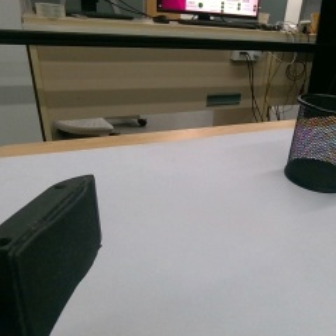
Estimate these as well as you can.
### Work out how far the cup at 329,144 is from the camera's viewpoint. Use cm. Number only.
31.6

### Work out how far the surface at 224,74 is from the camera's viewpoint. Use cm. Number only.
159.4

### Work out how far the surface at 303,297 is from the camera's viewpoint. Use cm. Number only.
21.0

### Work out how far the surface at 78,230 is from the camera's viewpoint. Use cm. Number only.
8.2

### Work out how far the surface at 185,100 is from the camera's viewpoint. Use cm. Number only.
160.8

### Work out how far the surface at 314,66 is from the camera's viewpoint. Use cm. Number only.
145.6

